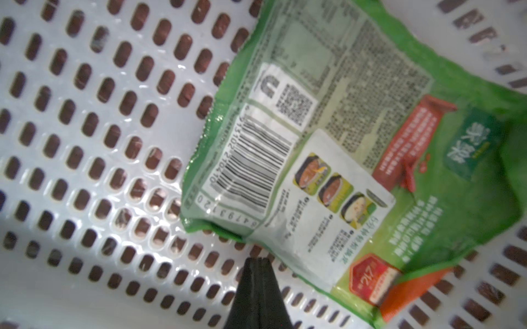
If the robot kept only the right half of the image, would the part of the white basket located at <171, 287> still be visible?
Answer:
no
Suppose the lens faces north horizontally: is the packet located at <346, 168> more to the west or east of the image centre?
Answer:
east
